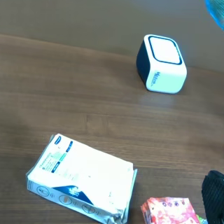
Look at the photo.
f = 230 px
> Does the white-and-navy scanner @ (163,63) surpass 20 cm in width? (Y/N)
N
> Which is the far one, the white-and-navy scanner @ (163,63) or the teal pack @ (223,6)? Tell me briefly.
The white-and-navy scanner is the more distant one.
